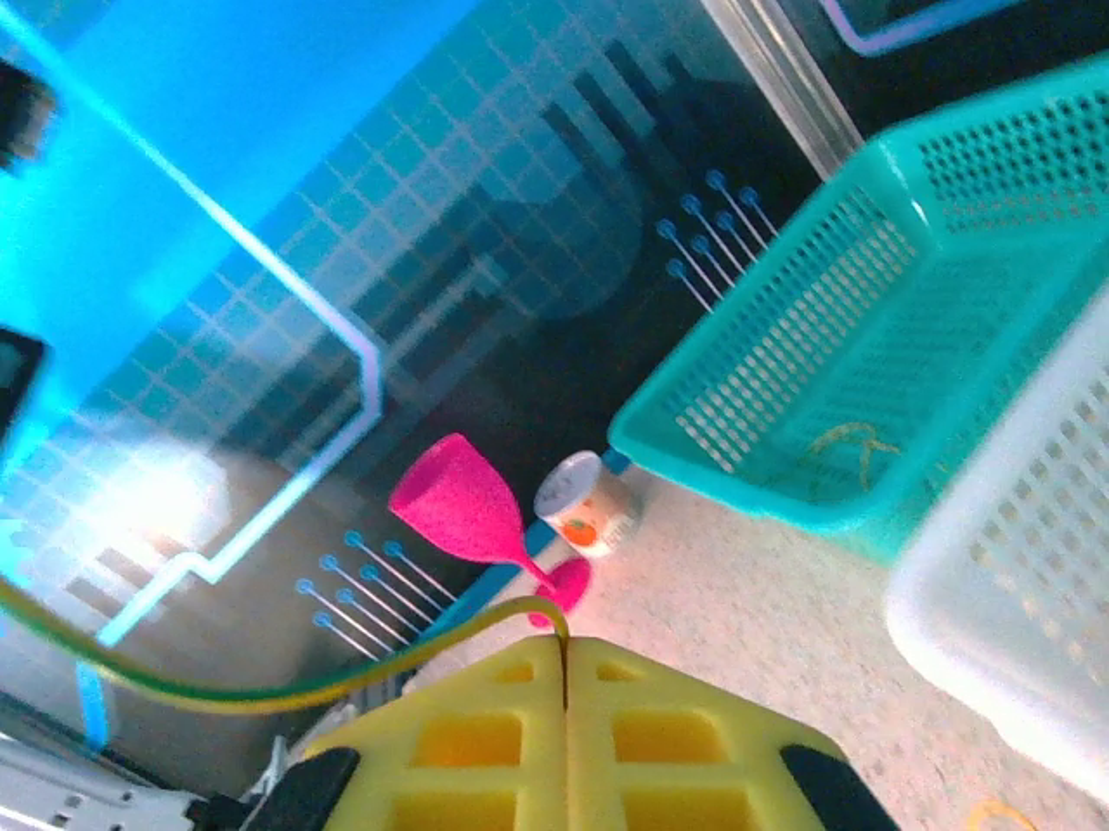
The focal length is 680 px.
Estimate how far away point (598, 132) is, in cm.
67.1
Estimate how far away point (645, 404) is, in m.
0.514
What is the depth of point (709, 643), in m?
0.440
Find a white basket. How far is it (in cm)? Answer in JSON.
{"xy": [998, 587], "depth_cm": 25.1}
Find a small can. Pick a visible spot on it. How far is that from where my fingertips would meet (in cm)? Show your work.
Where the fingertips would meet: pixel (567, 674), depth ≈ 9.3 cm
Small can: pixel (583, 501), depth ≈ 56.9 cm
Ahead = object depth - fingertip depth = 56.9 - 9.3 = 47.6 cm
Right of the fingertips ≈ 2.0 cm
Down from the fingertips ≈ 3.1 cm
Total distance = sqrt(ahead^2 + right^2 + down^2) = sqrt(47.6^2 + 2.0^2 + 3.1^2) = 47.7 cm
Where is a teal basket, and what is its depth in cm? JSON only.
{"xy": [822, 405], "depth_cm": 52.4}
